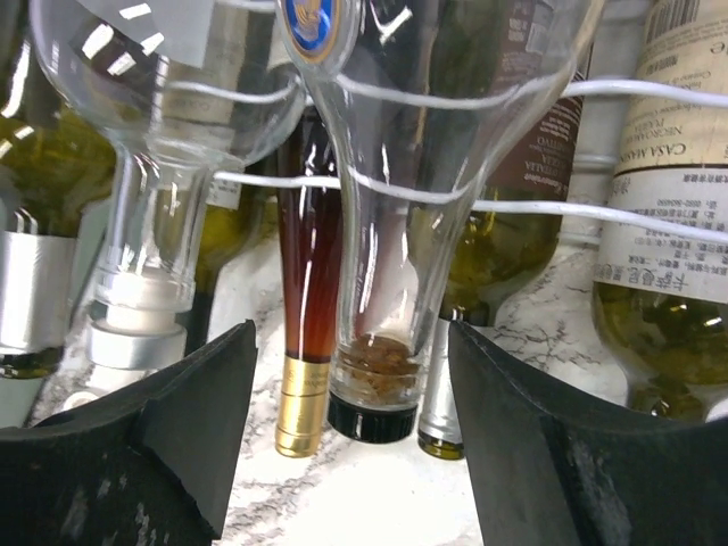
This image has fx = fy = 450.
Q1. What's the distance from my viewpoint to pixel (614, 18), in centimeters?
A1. about 23.2 centimeters

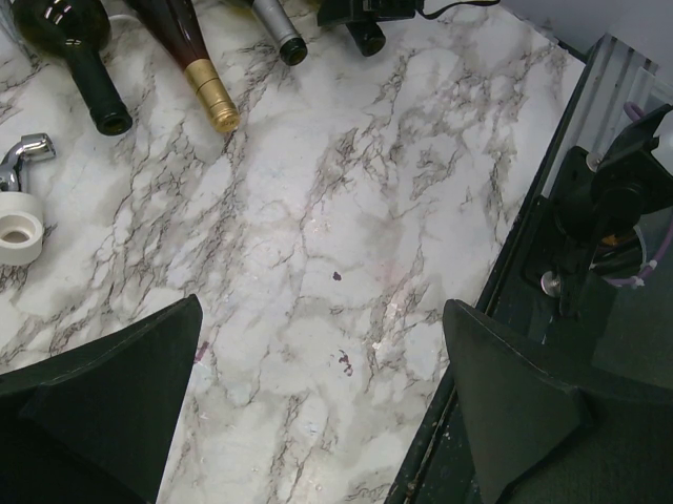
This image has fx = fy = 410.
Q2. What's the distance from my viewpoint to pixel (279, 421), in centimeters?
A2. about 35.9 centimeters

